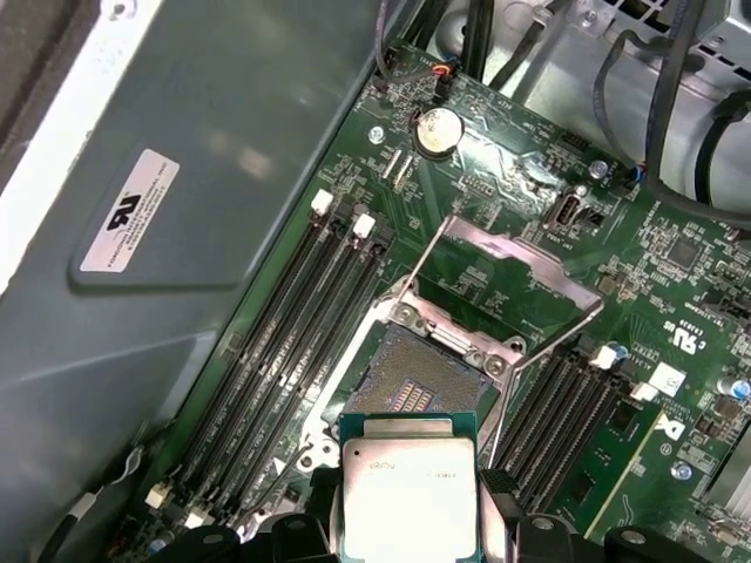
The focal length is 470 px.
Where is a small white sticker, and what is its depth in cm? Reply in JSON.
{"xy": [115, 243], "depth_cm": 10.4}
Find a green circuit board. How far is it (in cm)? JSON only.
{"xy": [653, 260], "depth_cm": 20.7}
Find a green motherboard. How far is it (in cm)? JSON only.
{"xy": [627, 416], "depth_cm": 18.9}
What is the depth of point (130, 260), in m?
0.115
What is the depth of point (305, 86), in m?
0.158
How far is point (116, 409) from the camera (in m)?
0.158
